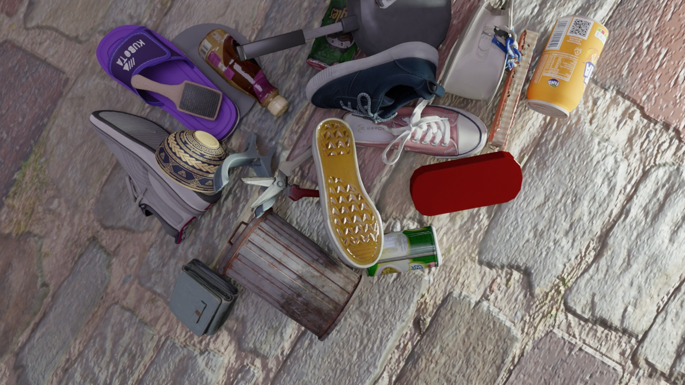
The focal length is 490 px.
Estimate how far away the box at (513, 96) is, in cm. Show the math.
Opposite edges: (530, 30), (494, 150)
Actual size ≈ 19.7 cm
Apparent size = sqrt((530 - 494)^2 + (150 - 30)^2) = 125 px
Depth = focal length * actual size / apparent size = 490 * 19.7 / 125 = 77.2 cm
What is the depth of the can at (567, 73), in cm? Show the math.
Opposite edges: (586, 17), (545, 114)
Actual size ≈ 16.4 cm
Apparent size = sqrt((586 - 545)^2 + (114 - 17)^2) = 105 px
Depth = focal length * actual size / apparent size = 490 * 16.4 / 105 = 76.5 cm
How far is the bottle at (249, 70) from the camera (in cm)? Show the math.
Opposite edges: (205, 36), (284, 111)
Actual size ≈ 17.7 cm
Apparent size = sqrt((284 - 205)^2 + (111 - 36)^2) = 109 px
Depth = focal length * actual size / apparent size = 490 * 17.7 / 109 = 79.6 cm
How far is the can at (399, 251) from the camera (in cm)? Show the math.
Opposite edges: (366, 270), (441, 258)
Actual size ≈ 12.3 cm
Apparent size = sqrt((441 - 366)^2 + (270 - 258)^2) = 76 px
Depth = focal length * actual size / apparent size = 490 * 12.3 / 76 = 79.3 cm
